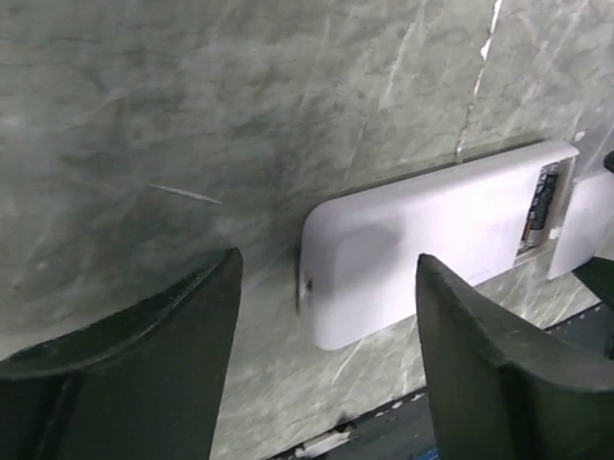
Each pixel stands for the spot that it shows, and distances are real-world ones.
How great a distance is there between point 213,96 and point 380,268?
77 mm

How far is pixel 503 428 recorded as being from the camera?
0.06 meters

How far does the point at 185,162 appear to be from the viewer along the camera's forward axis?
131 millimetres

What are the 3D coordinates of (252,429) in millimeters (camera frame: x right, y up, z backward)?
(-21, -77, -202)

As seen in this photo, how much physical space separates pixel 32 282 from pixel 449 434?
101 mm

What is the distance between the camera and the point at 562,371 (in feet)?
0.21

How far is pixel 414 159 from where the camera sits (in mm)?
176

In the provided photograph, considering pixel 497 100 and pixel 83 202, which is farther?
pixel 497 100

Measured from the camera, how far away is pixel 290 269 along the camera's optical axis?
17.0 centimetres

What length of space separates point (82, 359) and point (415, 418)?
233 millimetres

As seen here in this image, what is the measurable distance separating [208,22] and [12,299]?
0.263 feet

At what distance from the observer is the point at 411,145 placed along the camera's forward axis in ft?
0.56

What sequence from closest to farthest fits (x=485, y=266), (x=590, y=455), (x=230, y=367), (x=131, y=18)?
(x=590, y=455) → (x=131, y=18) → (x=230, y=367) → (x=485, y=266)

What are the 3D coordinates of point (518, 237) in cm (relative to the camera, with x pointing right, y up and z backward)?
(8.8, -0.3, -20.5)

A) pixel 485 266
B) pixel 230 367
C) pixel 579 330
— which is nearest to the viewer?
pixel 230 367

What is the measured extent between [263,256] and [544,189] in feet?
0.42

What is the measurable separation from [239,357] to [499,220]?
109 millimetres

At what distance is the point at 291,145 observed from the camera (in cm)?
14.6

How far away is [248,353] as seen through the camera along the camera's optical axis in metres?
0.18

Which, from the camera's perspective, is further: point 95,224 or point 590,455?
point 95,224

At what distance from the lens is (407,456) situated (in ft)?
0.95

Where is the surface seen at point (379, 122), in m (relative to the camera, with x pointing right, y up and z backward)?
(0.023, 0.034, -0.159)

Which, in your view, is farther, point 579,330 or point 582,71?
point 579,330
